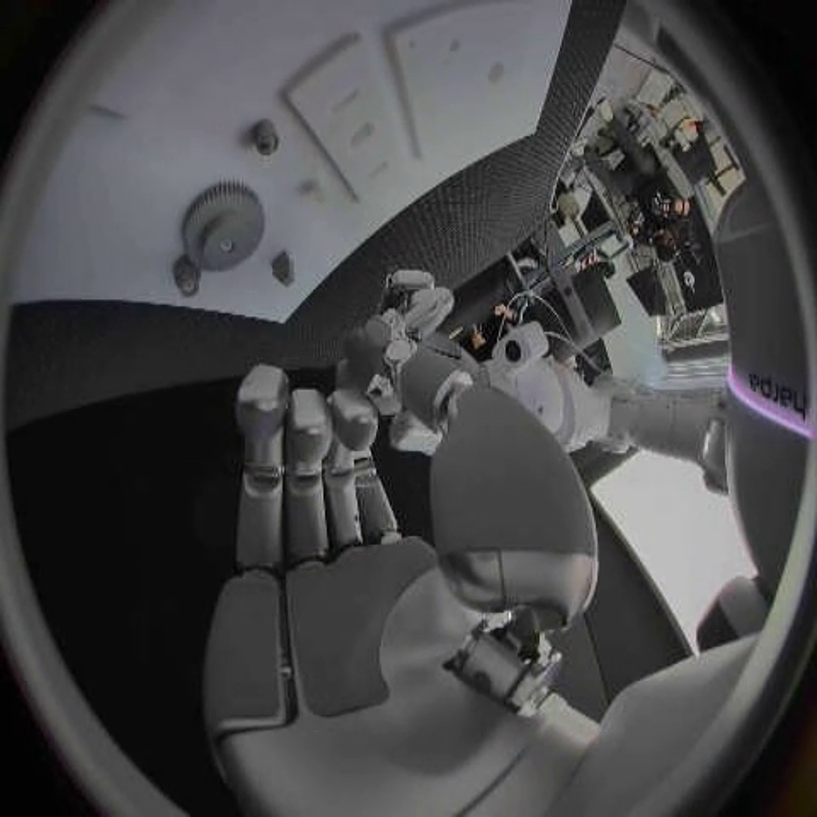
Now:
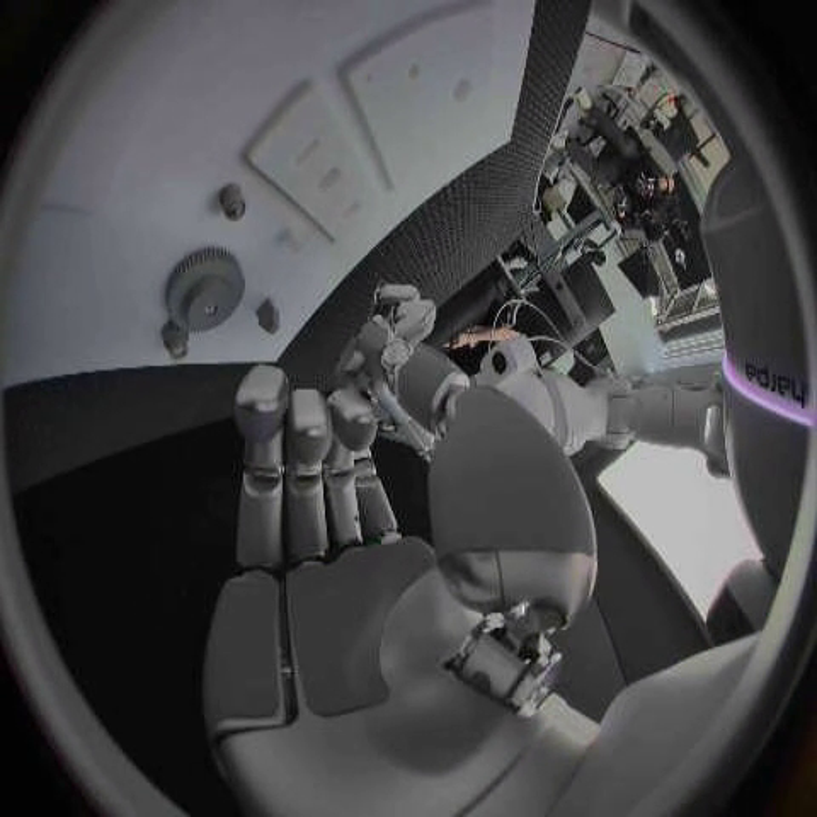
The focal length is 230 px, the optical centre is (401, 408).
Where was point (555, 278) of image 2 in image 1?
[565, 282]
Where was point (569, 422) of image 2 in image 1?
[576, 418]
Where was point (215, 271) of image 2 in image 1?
[237, 208]
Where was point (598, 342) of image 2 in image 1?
[601, 355]
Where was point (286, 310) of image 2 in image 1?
[303, 264]
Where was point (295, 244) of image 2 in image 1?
[320, 195]
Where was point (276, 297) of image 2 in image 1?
[294, 248]
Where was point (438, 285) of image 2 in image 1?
[452, 269]
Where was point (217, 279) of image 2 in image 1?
[237, 217]
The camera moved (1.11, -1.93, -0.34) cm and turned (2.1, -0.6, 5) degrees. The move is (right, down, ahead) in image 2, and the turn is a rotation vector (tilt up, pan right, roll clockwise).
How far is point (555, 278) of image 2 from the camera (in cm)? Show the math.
In image 1: (565, 282)
Lens distortion: too large to triangulate
Depth by eye ≈ 96.3 cm
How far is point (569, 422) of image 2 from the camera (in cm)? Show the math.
In image 1: (576, 418)
Lens distortion: too large to triangulate
Depth by eye ≈ 25.0 cm
